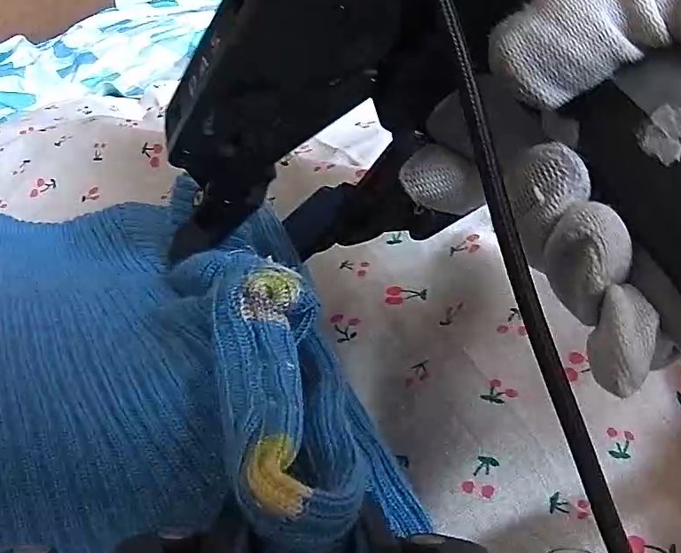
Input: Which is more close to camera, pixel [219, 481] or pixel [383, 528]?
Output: pixel [383, 528]
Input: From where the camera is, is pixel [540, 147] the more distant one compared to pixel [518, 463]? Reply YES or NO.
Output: NO.
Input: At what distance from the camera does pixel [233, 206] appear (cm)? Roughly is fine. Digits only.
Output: 20
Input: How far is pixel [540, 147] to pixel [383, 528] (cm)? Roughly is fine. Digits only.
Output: 8
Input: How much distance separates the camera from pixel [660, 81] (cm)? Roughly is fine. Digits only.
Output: 11
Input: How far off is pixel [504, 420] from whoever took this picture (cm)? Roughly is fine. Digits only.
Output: 20
